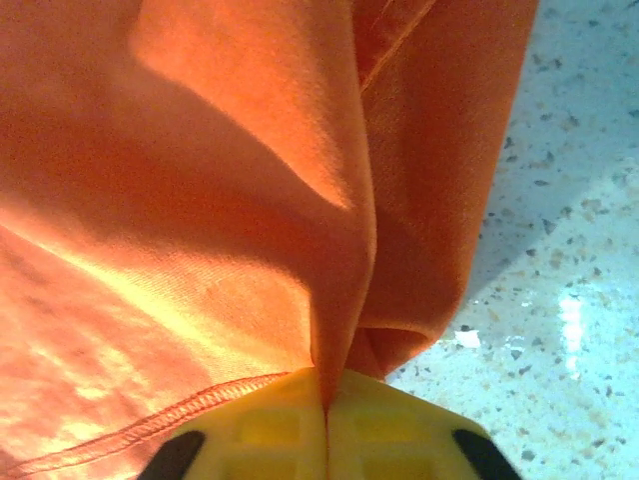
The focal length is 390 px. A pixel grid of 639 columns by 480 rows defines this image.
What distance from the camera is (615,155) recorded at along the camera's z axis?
3.20 inches

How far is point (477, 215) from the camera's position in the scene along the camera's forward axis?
3.50 inches

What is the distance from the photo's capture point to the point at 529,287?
9.5cm

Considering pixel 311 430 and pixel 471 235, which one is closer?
pixel 311 430

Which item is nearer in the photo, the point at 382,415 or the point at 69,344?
the point at 382,415

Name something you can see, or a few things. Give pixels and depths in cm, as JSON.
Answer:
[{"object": "shirt", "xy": [251, 180], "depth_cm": 9.7}, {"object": "stitched hem", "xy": [151, 425], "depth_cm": 13.8}]

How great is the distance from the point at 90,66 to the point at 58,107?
0.050 feet

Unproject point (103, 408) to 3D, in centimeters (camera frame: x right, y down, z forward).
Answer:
(-7.9, 6.0, 14.1)

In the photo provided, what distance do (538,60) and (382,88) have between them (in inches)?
1.25

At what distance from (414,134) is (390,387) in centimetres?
5.4

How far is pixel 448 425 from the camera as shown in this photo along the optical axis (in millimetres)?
64

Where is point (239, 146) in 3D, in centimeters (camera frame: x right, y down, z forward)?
(-2.0, -2.4, 9.5)

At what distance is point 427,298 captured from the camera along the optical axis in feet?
0.318

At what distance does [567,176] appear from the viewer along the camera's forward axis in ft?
0.278

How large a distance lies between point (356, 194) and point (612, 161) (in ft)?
0.178

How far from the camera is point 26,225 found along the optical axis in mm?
110

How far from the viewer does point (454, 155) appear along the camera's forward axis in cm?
8.5

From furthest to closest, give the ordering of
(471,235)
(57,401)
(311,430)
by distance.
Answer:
1. (57,401)
2. (471,235)
3. (311,430)
